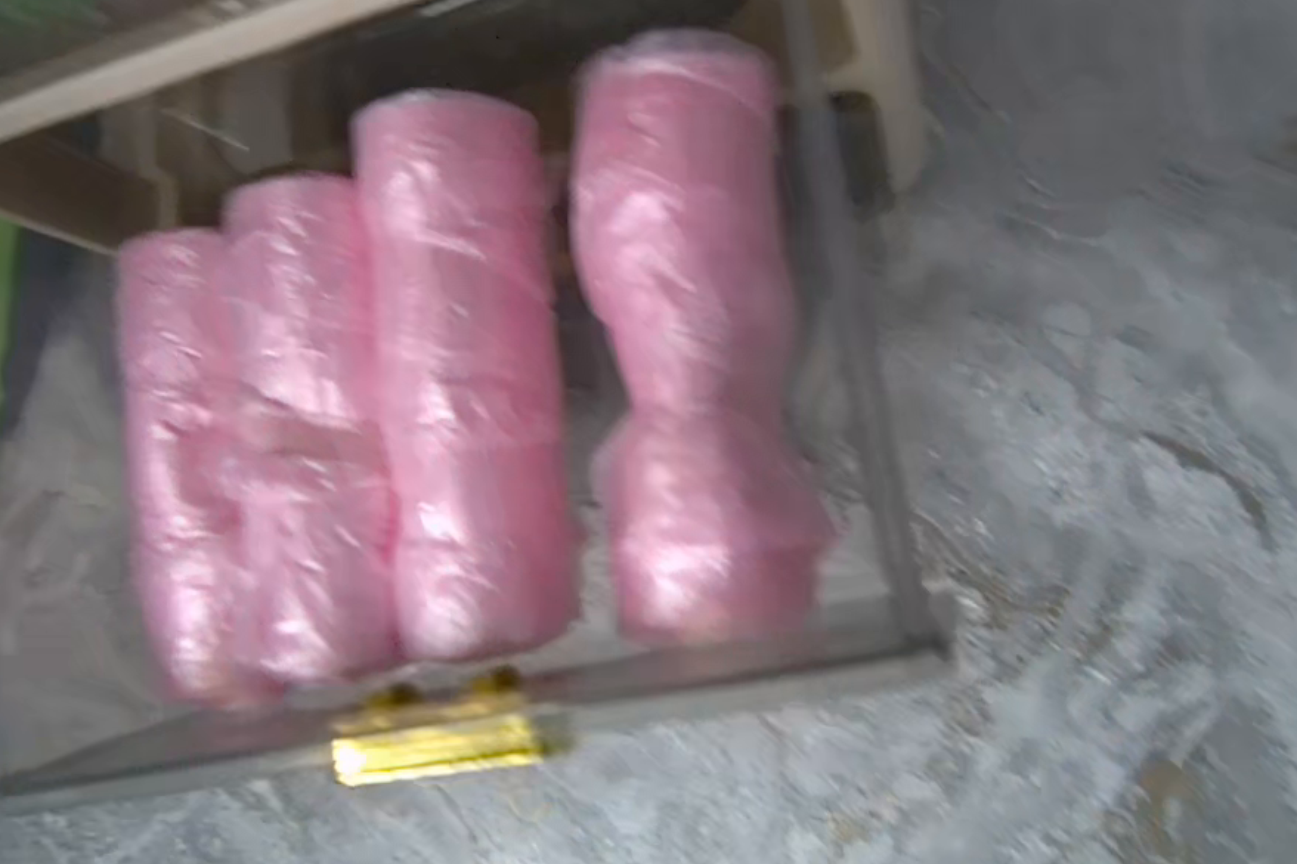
Input: the pink roll at (452, 175), width
(Unit: centimeters)
Output: approx. 3.5cm
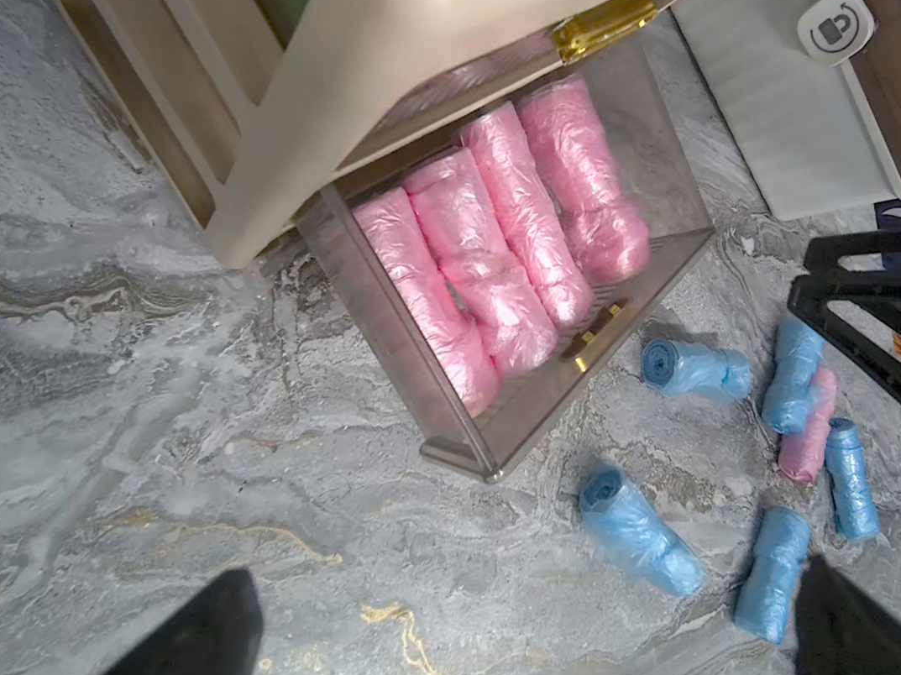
Input: the blue roll at (625, 525), width
(Unit: centimeters)
Output: approx. 4.2cm
